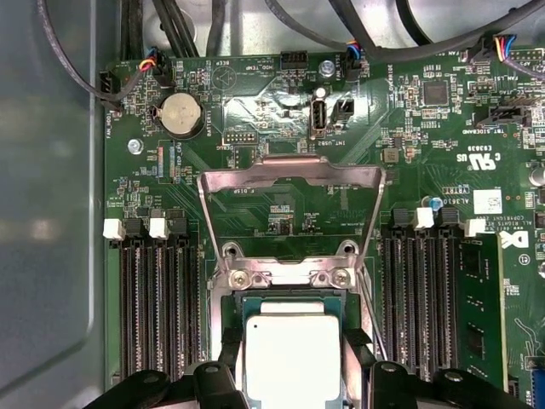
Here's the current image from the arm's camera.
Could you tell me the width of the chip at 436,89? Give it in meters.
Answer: 0.011 m
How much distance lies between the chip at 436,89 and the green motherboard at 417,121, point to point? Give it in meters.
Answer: 0.018 m
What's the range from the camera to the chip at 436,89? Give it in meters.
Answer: 0.161 m
